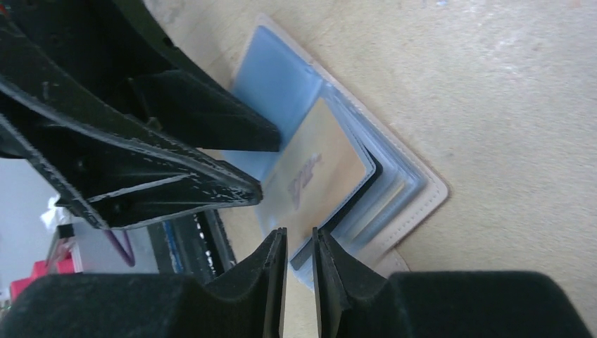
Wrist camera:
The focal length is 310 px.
proximity winner pixel (536,15) vs pixel (177,286): Pixel (177,286)
range pixel (300,117) to pixel (536,15): 114 millimeters
spatial distance pixel (177,286) to pixel (358,85): 143 millimeters
range to pixel (300,117): 180 millimeters
pixel (365,34) distance from viewpoint: 153 millimeters
pixel (296,29) / pixel (365,34) distance: 51 millimeters
pixel (19,105) depth estimate: 113 millimeters
pixel (358,85) camera distance: 158 millimeters
